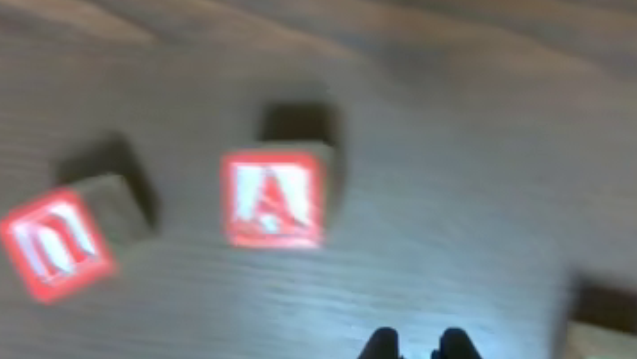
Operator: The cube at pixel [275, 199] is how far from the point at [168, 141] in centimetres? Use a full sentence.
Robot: Going straight from the point at [168, 141] to the cube at pixel [275, 199] covers 5.9cm.
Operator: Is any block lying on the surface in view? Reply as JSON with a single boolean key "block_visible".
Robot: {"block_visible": true}
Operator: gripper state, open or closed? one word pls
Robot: Open
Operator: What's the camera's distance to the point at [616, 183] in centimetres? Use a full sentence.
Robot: The point at [616, 183] lies at roughly 19.7cm from the camera.
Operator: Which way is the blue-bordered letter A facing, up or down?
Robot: The A's border is red, not blue; it's upright.
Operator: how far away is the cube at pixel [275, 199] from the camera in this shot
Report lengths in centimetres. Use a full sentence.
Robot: From where the picture was taken, the cube at pixel [275, 199] is about 19.0cm away.
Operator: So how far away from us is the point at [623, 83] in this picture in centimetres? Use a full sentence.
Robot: The point at [623, 83] is at a depth of 19.1cm.
